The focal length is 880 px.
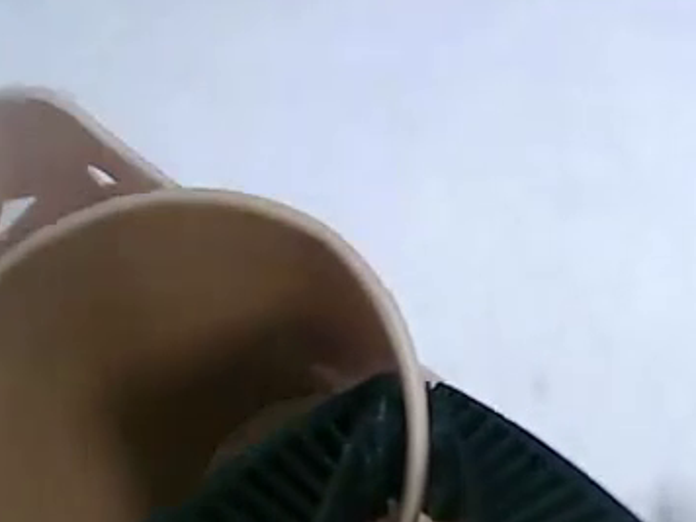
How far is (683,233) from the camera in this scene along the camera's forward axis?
337 mm

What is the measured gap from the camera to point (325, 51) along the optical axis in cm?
39.7

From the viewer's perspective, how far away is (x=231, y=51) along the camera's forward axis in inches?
15.87

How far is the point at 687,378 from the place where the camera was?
1.028 ft

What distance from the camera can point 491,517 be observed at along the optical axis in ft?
0.34

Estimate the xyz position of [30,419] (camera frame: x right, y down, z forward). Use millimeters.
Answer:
(-57, 29, 168)

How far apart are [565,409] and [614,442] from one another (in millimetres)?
21

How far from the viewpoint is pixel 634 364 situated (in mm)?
318

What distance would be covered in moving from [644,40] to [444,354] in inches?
6.68

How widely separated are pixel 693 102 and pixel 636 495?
0.17 metres

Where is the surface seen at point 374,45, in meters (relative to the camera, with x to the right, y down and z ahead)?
(0.012, -0.096, 0.395)

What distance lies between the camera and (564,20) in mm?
388

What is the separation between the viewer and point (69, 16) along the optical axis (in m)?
0.42

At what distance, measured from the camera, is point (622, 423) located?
310 mm

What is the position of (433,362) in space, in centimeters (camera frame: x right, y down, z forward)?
(3.2, 3.8, 32.9)

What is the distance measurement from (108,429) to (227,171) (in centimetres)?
20.8

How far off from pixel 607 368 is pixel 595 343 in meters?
0.01
